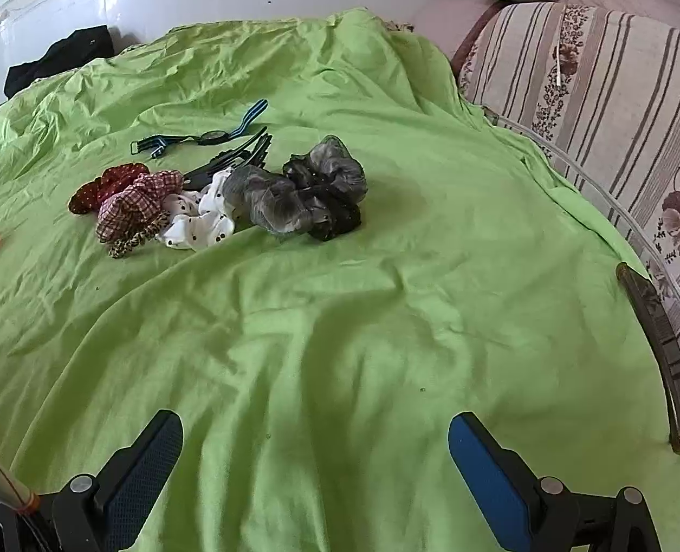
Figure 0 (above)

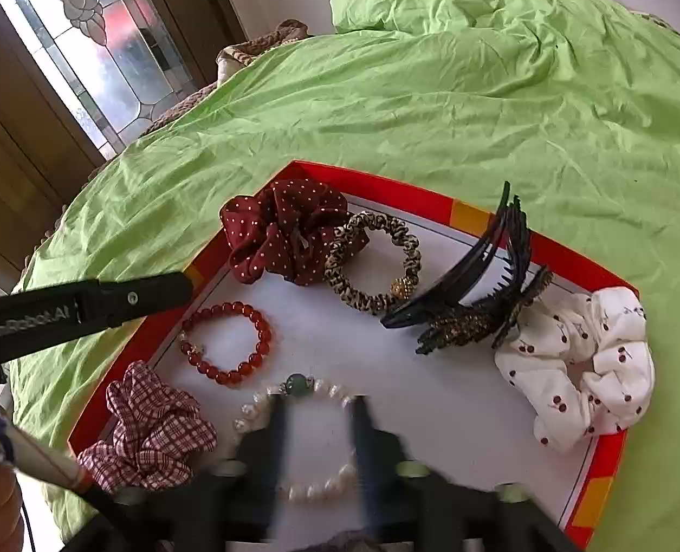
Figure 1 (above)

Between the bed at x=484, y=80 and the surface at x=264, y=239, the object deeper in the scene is the bed at x=484, y=80.
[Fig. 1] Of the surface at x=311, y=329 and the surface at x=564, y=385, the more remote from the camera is the surface at x=311, y=329.
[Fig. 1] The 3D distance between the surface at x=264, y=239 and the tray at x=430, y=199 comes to 108 mm.
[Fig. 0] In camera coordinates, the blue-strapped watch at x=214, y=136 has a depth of 438 mm.
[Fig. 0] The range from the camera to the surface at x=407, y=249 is 241 mm.
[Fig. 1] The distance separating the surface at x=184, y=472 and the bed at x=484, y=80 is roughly 467 mm.
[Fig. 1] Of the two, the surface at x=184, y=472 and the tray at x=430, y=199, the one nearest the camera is the surface at x=184, y=472.
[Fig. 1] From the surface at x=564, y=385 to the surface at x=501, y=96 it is 354 mm.
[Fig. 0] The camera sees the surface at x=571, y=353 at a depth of 165 mm.
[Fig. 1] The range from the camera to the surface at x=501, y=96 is 327 mm.
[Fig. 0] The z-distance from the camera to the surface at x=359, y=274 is 217 mm.
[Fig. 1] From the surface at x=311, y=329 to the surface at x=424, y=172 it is 160 mm.
